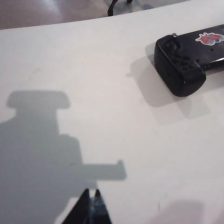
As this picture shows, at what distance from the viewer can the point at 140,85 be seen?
34.4cm

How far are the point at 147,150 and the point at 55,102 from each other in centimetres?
15.7

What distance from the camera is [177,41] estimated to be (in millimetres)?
344

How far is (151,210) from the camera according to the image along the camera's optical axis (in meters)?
0.238

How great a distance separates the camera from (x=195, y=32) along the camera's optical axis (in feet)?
1.219

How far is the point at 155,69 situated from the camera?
0.362 m

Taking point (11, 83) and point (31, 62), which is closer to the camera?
point (11, 83)

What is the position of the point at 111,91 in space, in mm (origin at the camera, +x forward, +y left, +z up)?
(337, 0, 32)

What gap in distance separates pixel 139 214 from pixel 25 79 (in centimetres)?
26.9

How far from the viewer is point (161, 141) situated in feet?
0.939

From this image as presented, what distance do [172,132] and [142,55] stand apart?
6.43 inches

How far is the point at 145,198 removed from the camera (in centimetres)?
24.5

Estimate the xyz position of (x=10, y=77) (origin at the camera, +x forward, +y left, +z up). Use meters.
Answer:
(0.358, 0.171, 0.058)

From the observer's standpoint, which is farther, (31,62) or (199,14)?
(199,14)

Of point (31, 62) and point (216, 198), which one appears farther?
point (31, 62)

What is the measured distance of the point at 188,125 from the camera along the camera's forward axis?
298 millimetres

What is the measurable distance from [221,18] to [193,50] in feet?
0.542
